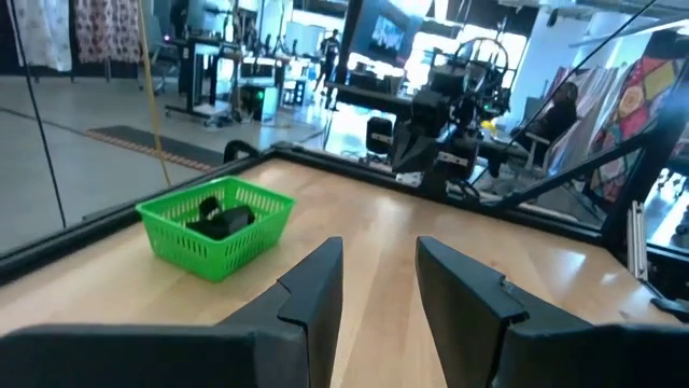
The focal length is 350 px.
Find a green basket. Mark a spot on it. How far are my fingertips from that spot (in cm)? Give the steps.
Where the fingertips would meet: at (379, 258), depth: about 11.0 cm
Green basket: at (211, 258), depth: about 36.4 cm
Ahead = object depth - fingertip depth = 36.4 - 11.0 = 25.4 cm
Right of the fingertips: about -15.2 cm
Down from the fingertips: about 4.4 cm
Straight-line distance = sqrt(ahead^2 + right^2 + down^2) = sqrt(25.4^2 + (-15.2)^2 + 4.4^2) = 29.9 cm
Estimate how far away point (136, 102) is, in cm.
411.1
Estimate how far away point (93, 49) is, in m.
3.94
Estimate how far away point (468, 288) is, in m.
0.07
